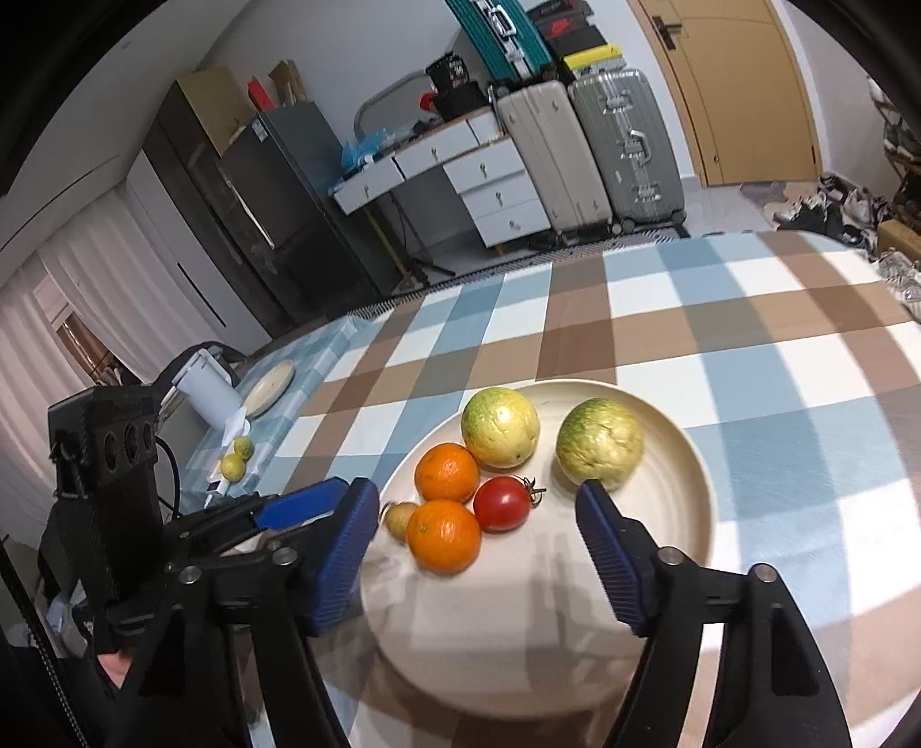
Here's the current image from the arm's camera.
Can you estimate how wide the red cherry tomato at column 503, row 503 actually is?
The span of the red cherry tomato at column 503, row 503 from edge to edge is 0.032 m.

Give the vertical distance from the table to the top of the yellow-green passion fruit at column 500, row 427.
Measured up from the table, the highest point of the yellow-green passion fruit at column 500, row 427 is at 0.051 m.

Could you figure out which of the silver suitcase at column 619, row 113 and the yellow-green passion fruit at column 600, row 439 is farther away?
Comparing the silver suitcase at column 619, row 113 with the yellow-green passion fruit at column 600, row 439, the object at greater depth is the silver suitcase.

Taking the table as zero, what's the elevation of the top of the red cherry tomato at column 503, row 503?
Measured up from the table, the highest point of the red cherry tomato at column 503, row 503 is at 0.031 m.

